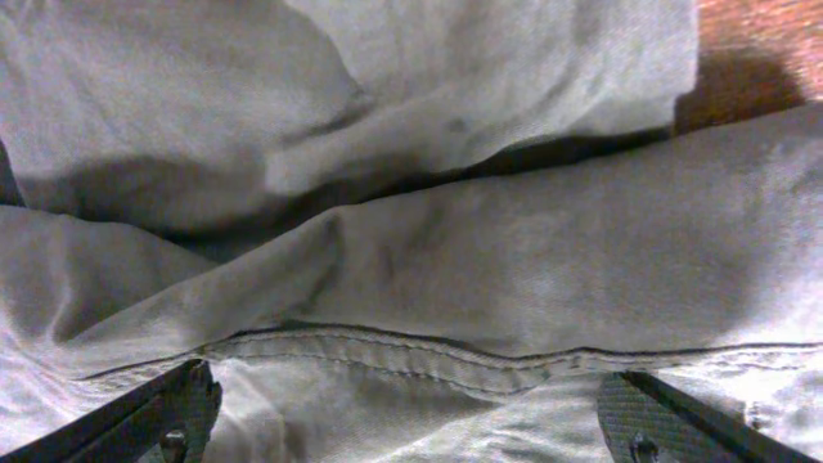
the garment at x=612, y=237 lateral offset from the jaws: 3.4 centimeters to the right
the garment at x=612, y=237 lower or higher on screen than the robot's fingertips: higher
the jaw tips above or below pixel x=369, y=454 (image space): above
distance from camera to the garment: 6.8 centimeters
